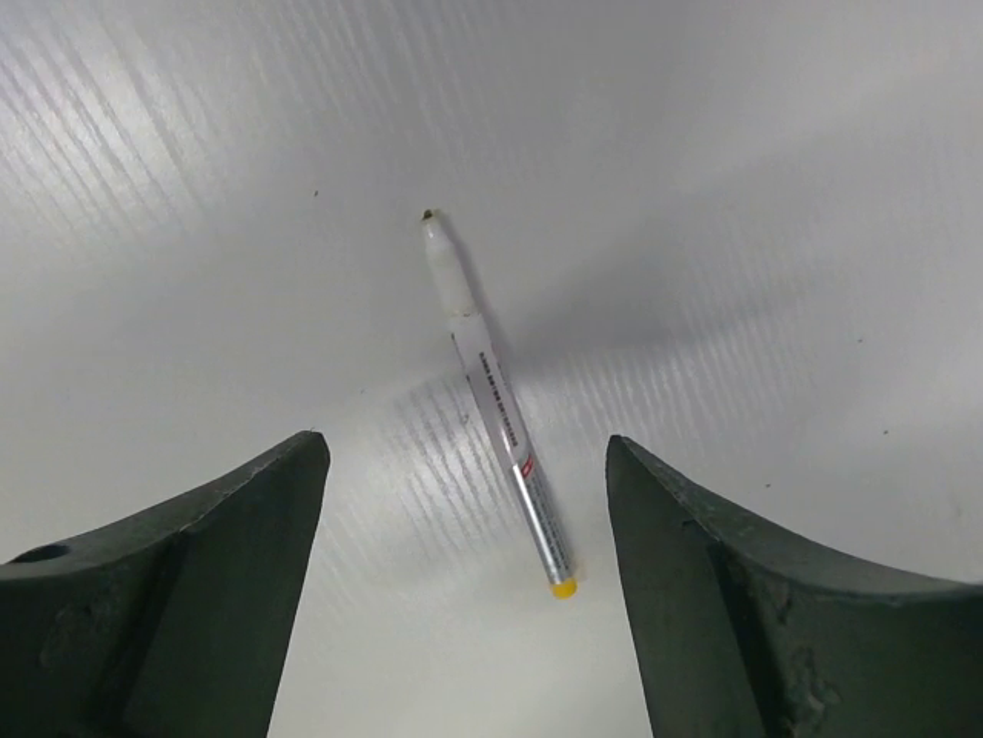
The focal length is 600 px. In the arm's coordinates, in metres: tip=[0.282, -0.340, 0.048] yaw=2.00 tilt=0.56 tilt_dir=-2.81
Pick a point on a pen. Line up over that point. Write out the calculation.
Pen: pixel (469, 331)
Spot straight below the gripper: (489, 405)
Error right in the picture ≈ -0.006 m
Error up in the picture ≈ 0.023 m
Picture right, in the arm's axes = (cos(yaw), sin(yaw)) = (cos(2.00), sin(2.00)) = (-0.416, 0.909)
Picture up, in the arm's axes = (-sin(yaw), cos(yaw)) = (-0.909, -0.416)
Move = error right × picture right + error up × picture up = -0.006 × (-0.416, 0.909) + 0.023 × (-0.909, -0.416) = (-0.018, -0.015) m
Target = tip + move = (0.282, -0.340) + (-0.018, -0.015) = (0.264, -0.355) m
Length of the move = √((-0.018)² + (-0.015)²) = 0.023 m
Lined up before the move (within 0.02 m)? 0.023 ≥ 0.02, so no
